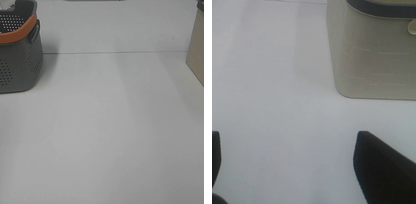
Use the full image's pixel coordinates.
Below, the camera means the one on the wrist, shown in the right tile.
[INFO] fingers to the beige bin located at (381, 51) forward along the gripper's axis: 23.5 cm
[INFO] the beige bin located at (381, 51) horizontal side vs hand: right
